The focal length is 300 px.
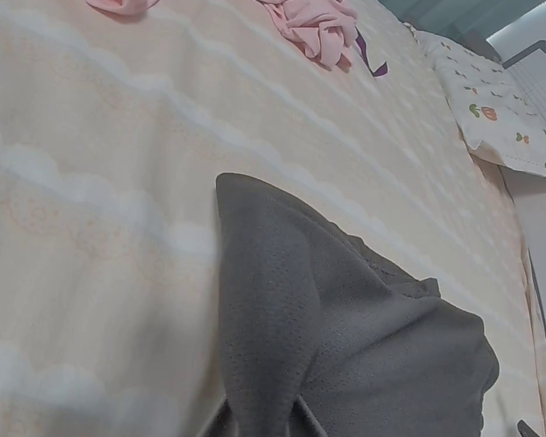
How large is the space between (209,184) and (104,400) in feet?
0.369

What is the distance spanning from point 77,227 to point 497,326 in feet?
1.719

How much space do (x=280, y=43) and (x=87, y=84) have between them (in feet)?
0.685

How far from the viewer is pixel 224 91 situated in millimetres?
197

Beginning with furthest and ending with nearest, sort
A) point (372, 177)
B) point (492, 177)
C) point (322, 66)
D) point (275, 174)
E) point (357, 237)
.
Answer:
point (492, 177), point (322, 66), point (372, 177), point (357, 237), point (275, 174)

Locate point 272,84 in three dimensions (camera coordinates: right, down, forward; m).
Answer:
(0.000, -0.110, 0.237)

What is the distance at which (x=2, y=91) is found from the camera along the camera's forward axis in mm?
105

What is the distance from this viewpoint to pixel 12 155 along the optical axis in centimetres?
10.1

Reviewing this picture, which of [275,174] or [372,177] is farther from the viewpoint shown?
[372,177]

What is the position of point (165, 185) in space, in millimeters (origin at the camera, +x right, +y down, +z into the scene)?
(-52, -16, 142)

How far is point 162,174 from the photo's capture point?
0.143 meters

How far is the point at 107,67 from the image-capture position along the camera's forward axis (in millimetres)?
147

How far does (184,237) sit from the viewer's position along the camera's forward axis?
138 millimetres

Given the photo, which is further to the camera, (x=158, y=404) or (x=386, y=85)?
(x=386, y=85)

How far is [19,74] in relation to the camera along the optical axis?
0.371 feet

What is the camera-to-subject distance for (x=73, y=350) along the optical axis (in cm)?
9.0

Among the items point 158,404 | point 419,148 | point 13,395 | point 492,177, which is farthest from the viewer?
point 492,177

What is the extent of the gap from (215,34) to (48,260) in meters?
0.209

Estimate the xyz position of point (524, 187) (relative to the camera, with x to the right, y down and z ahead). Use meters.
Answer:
(0.760, -0.106, 0.758)

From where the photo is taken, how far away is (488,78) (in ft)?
2.760

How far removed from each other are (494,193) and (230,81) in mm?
811

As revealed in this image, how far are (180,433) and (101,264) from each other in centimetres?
7.6

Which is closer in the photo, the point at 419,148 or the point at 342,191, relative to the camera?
the point at 342,191
